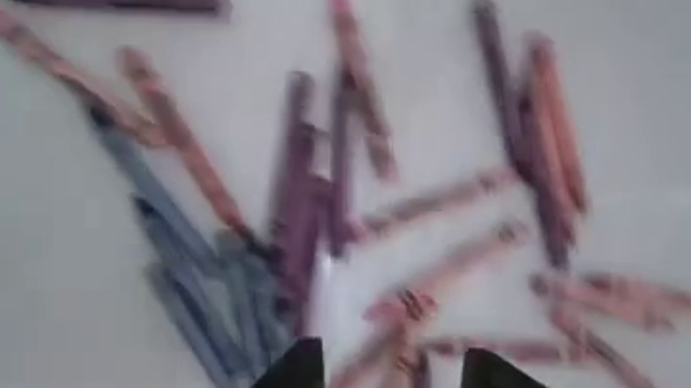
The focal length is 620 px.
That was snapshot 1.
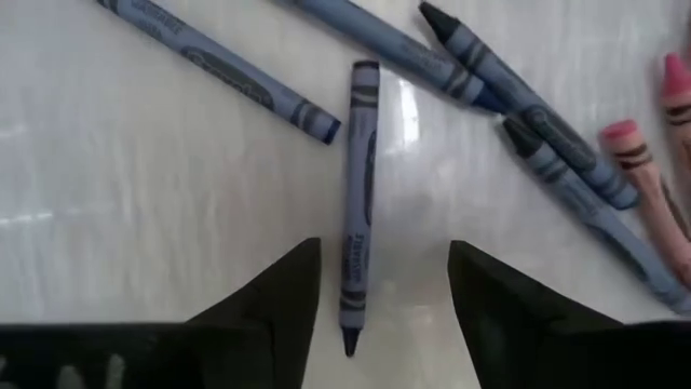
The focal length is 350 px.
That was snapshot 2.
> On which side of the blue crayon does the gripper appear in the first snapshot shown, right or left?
right
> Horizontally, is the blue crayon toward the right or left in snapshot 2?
left
